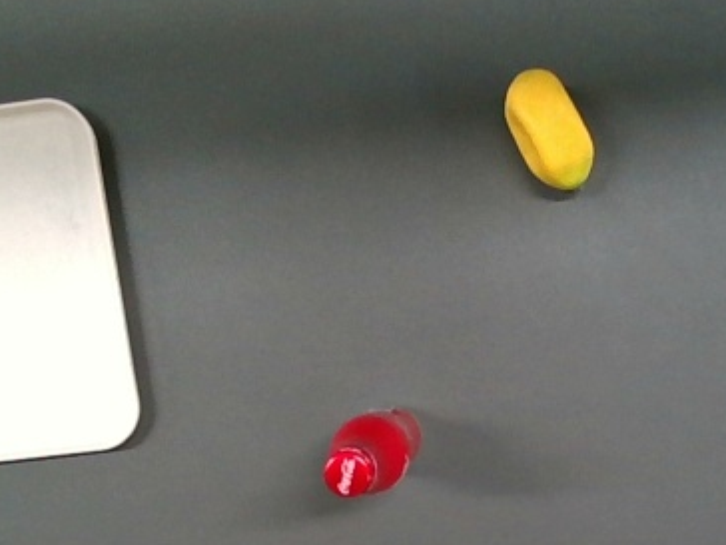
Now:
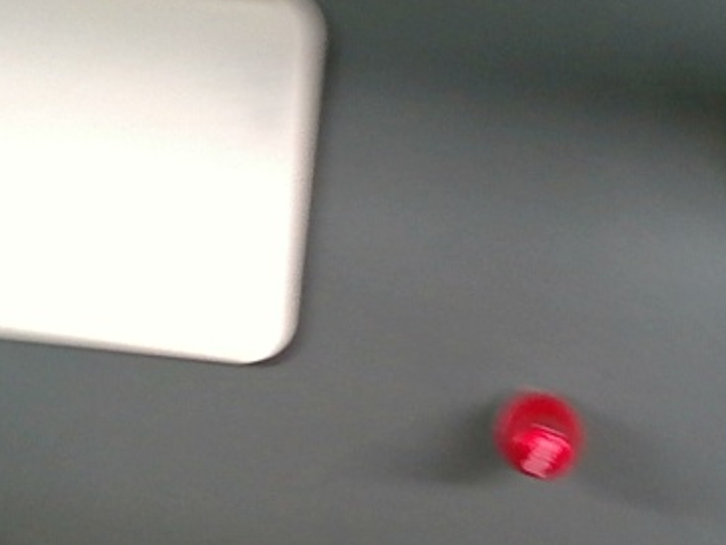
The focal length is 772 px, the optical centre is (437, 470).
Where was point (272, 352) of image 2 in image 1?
[132, 432]
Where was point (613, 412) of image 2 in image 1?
[459, 413]
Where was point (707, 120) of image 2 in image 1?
[478, 127]
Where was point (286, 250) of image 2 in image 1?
[118, 336]
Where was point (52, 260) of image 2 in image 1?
out of view
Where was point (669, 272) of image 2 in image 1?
[476, 271]
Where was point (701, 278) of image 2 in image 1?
[506, 269]
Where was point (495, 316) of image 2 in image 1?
[327, 350]
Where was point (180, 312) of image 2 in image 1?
[35, 417]
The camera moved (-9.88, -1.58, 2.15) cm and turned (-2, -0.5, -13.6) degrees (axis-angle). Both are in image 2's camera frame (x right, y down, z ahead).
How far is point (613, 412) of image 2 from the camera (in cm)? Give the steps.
Match in image 1: (459, 413)
Lens distortion: small
Without the rotation = (459, 413) rotated by (2, 0.5, 13.6) degrees = (482, 394)
Shift in x = 482 − 613 = -131 px
Pixels from centre = 482 − 437 = 45 px
Depth = (focal length × move right − pixels from centre × move ahead) / shift = (772 × (-9.88) − 45 × 2.15) / (-131) = (-7627.36 − 96.75) / (-131) = -7724.11 / (-131) = 59.0 cm
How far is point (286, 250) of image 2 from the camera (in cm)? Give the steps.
Match in image 1: (118, 336)
Lens distortion: small
Without the rotation = (118, 336) rotated by (2, 0.5, 13.6) degrees = (167, 238)
Shift in x = 167 − 286 = -119 px
Pixels from centre = 167 − 437 = -270 px
Depth = (focal length × move right − pixels from centre × move ahead) / shift = (772 × (-9.88) − (-270) × 2.15) / (-119) = (-7627.36 − (-580.5)) / (-119) = -7046.86 / (-119) = 59.2 cm
